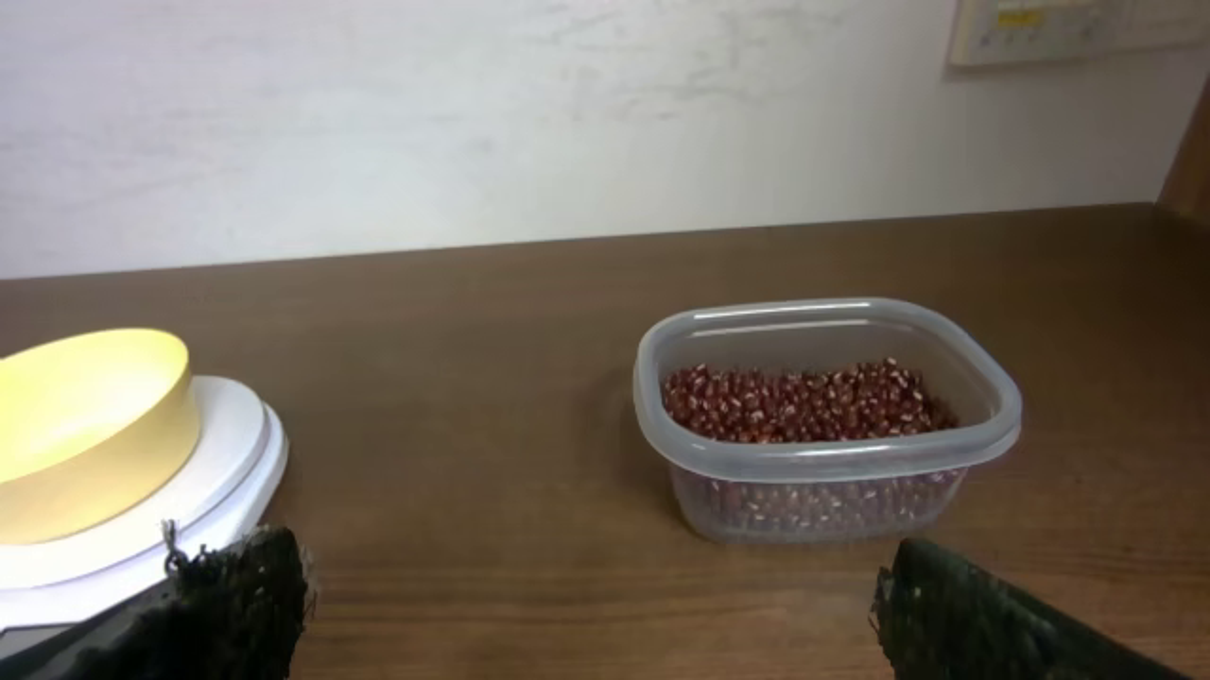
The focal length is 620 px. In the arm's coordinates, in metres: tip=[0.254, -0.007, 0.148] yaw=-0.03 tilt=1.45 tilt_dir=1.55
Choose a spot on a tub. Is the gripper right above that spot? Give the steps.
Tub: pixel (827, 425)
Going straight down, the gripper lands: below the image
Error right in the image: about 0.100 m
Error up in the image: about 0.167 m
Image right, in the arm's axes = (cos(yaw), sin(yaw)) = (cos(-0.03), sin(-0.03)) = (1.000, -0.030)
Image up, in the arm's axes = (-sin(yaw), cos(yaw)) = (0.030, 1.000)
Move = error right * image right + error up * image up = 0.100 * (1.000, -0.030) + 0.167 * (0.030, 1.000) = (0.105, 0.164) m
Target = tip + move = (0.254, -0.007) + (0.105, 0.164) = (0.359, 0.157) m
Distance to move = sqrt(0.105^2 + 0.164^2) = 0.195 m
Lined up (within 0.02 m)? 0.195 >= 0.02, so no
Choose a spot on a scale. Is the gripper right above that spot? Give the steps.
Scale: pixel (210, 480)
Going straight down, the gripper lands: below the image
Error right in the image: about -0.202 m
Error up in the image: about 0.154 m
Image right, in the arm's axes = (cos(yaw), sin(yaw)) = (cos(-0.03), sin(-0.03)) = (1.000, -0.030)
Image up, in the arm's axes = (-sin(yaw), cos(yaw)) = (0.030, 1.000)
Move = error right * image right + error up * image up = -0.202 * (1.000, -0.030) + 0.154 * (0.030, 1.000) = (-0.197, 0.160) m
Target = tip + move = (0.254, -0.007) + (-0.197, 0.160) = (0.057, 0.153) m
Distance to move = sqrt((-0.197)^2 + 0.160^2) = 0.254 m
Lined up (within 0.02 m)? 0.254 >= 0.02, so no
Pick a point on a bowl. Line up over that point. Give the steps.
Bowl: pixel (76, 425)
Going straight down, the gripper lands: below the image
Error right in the image: about -0.292 m
Error up in the image: about 0.190 m
Image right, in the arm's axes = (cos(yaw), sin(yaw)) = (cos(-0.03), sin(-0.03)) = (1.000, -0.030)
Image up, in the arm's axes = (-sin(yaw), cos(yaw)) = (0.030, 1.000)
Move = error right * image right + error up * image up = -0.292 * (1.000, -0.030) + 0.190 * (0.030, 1.000) = (-0.286, 0.199) m
Target = tip + move = (0.254, -0.007) + (-0.286, 0.199) = (-0.032, 0.192) m
Distance to move = sqrt((-0.286)^2 + 0.199^2) = 0.348 m
Lined up before moving (within 0.02 m)? 0.348 >= 0.02, so no
